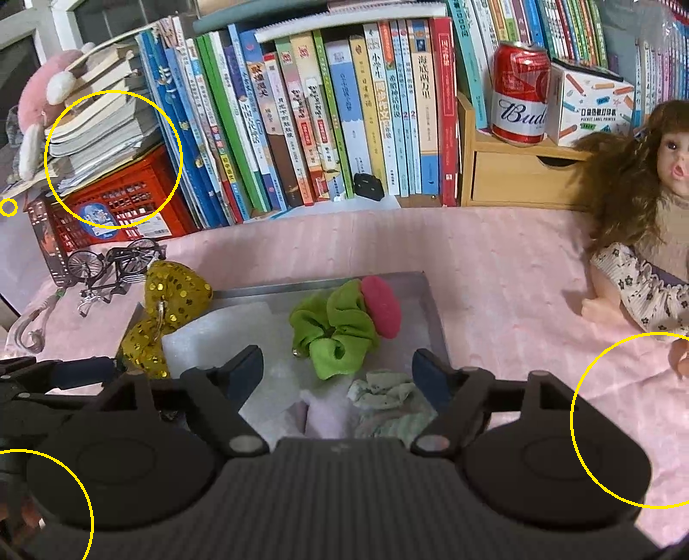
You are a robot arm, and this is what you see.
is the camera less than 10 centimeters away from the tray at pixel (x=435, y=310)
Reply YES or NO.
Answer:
NO
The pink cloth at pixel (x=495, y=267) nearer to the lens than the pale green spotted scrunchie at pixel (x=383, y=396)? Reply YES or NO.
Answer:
NO
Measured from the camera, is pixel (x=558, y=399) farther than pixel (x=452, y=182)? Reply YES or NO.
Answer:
NO
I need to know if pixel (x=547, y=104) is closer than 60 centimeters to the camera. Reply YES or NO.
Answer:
YES
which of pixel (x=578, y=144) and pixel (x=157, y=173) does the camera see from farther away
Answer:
Pixel (x=157, y=173)
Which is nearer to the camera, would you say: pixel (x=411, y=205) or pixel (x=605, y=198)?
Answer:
Pixel (x=605, y=198)
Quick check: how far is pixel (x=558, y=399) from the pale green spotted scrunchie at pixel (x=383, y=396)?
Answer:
11.8 centimeters
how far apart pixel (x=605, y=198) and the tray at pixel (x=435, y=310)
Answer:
24.0 centimeters
